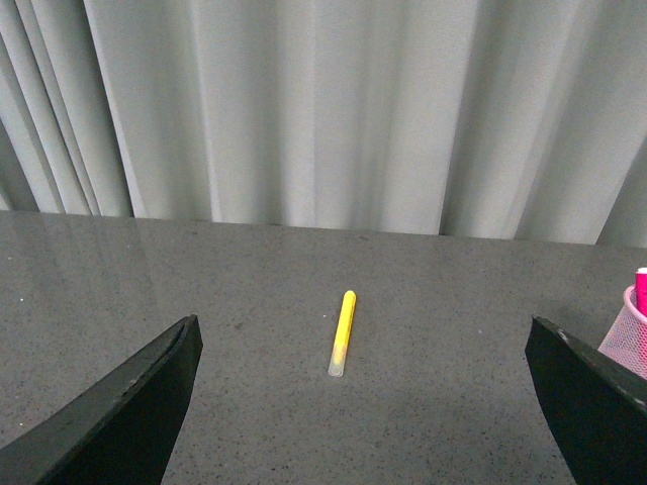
the yellow marker seen at (338, 358) depth from viewpoint - 0.43 m
the pink pen seen at (641, 275) lateral offset - right by 0.31 m
end effector to the pink pen seen at (641, 275) axial - 0.25 m
